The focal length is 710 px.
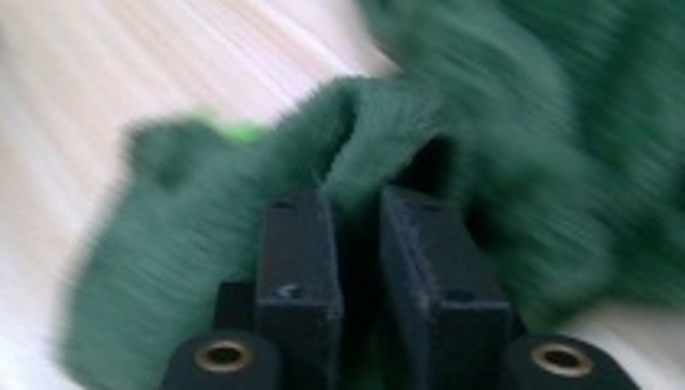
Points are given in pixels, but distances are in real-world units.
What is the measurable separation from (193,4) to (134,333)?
14.4cm

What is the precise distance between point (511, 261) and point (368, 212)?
0.161 ft

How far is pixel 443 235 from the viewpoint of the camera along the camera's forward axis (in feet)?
0.293

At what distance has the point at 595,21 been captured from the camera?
0.161 metres

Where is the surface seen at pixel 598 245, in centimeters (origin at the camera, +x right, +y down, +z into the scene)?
(5.3, 1.1, 15.2)

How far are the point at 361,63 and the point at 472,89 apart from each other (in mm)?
62

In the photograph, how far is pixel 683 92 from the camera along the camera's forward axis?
0.485 feet

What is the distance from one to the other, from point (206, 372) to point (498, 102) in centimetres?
10.6

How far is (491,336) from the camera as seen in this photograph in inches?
2.92

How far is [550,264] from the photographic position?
0.489 ft

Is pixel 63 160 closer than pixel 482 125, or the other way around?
pixel 482 125

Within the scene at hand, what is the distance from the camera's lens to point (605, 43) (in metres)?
0.159

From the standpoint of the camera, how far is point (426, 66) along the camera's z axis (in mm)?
161

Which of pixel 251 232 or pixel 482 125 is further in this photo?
pixel 482 125

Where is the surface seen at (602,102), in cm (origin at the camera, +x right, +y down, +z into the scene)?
(5.5, -2.0, 15.7)

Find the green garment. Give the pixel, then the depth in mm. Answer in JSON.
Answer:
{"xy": [650, 47], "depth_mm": 153}

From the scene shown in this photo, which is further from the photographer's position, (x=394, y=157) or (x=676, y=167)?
(x=676, y=167)

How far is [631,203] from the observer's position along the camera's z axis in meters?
0.151
